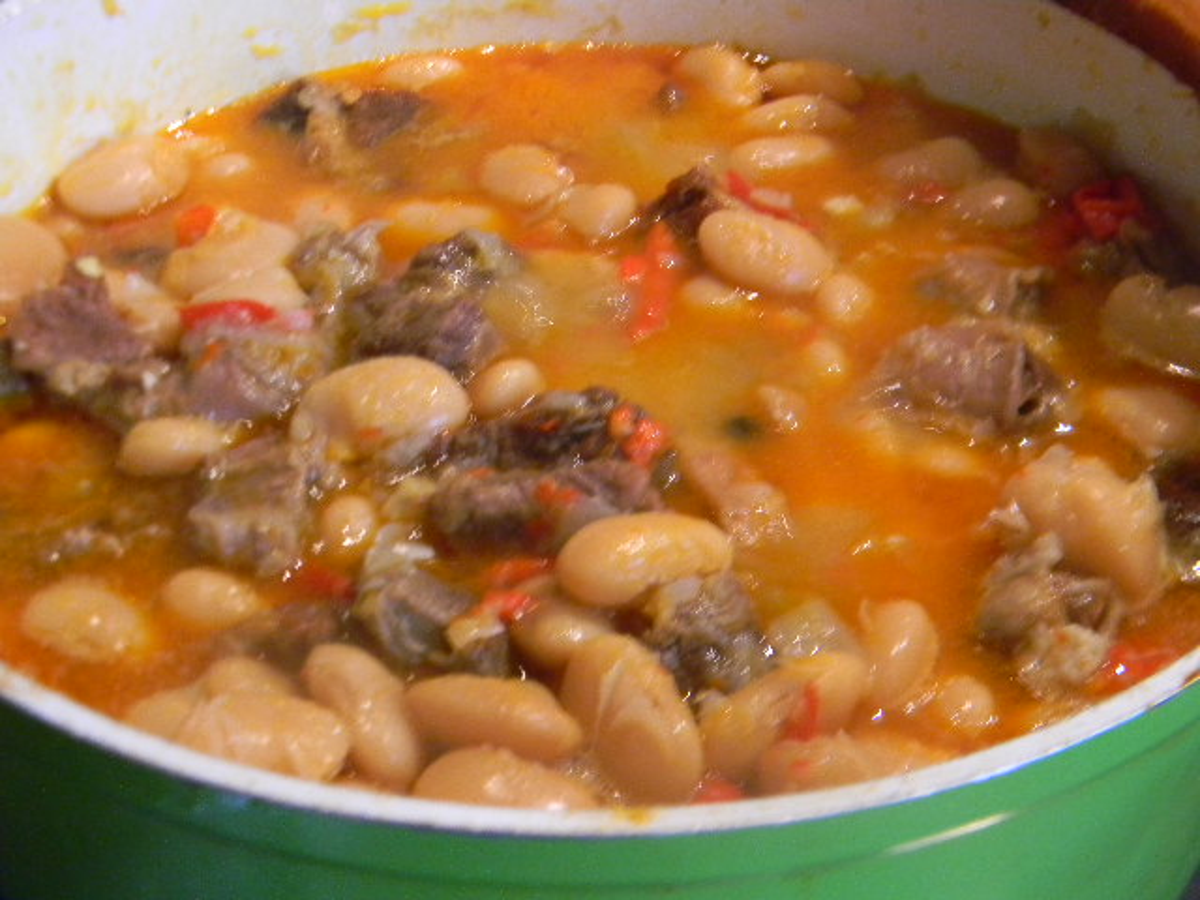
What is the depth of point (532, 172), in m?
0.39
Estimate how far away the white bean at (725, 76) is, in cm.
40.2
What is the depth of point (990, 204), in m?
0.39
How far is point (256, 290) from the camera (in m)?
0.33
